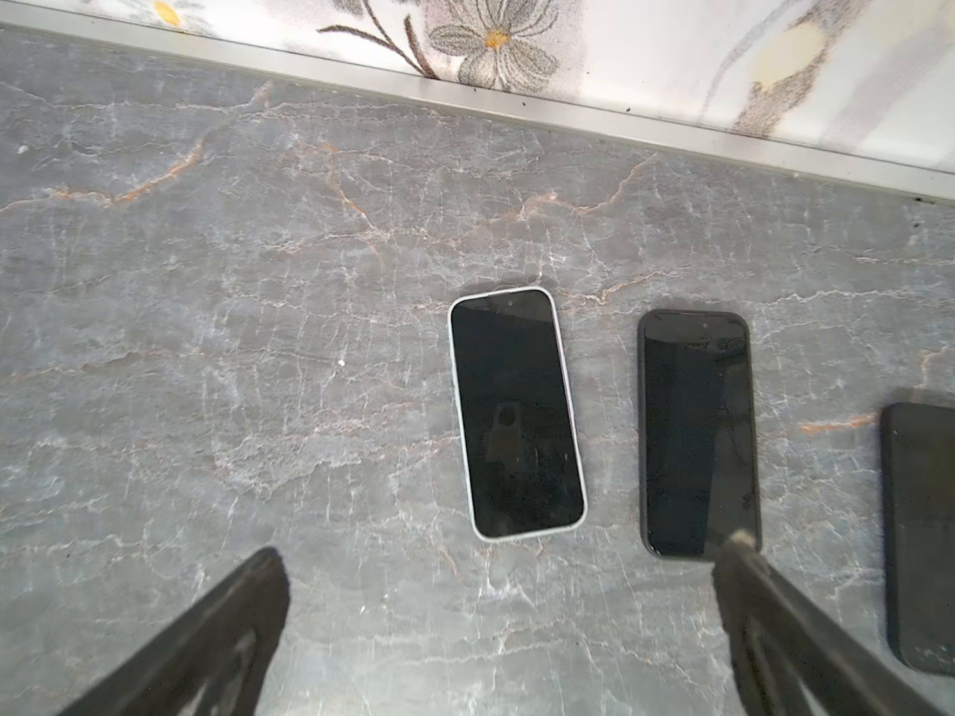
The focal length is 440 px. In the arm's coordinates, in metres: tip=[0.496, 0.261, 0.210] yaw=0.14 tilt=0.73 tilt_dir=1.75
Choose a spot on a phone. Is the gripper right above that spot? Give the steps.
Phone: at (507, 355)
Spot straight below the gripper: (505, 491)
Gap right in the image ≈ 0.002 m
Gap up in the image ≈ 0.081 m
Image right, in the arm's axes = (cos(yaw), sin(yaw)) = (cos(0.14), sin(0.14)) = (0.990, 0.140)
Image up, in the arm's axes = (-sin(yaw), cos(yaw)) = (-0.140, 0.990)
Move = gap right * image right + gap up * image up = 0.002 * (0.990, 0.140) + 0.081 * (-0.140, 0.990) = (-0.009, 0.080) m
Target = tip + move = (0.496, 0.261) + (-0.009, 0.080) = (0.487, 0.341) m
Distance to move = sqrt((-0.009)^2 + 0.080^2) = 0.081 m
Lined up (within 0.02 m)? 0.081 >= 0.02, so no
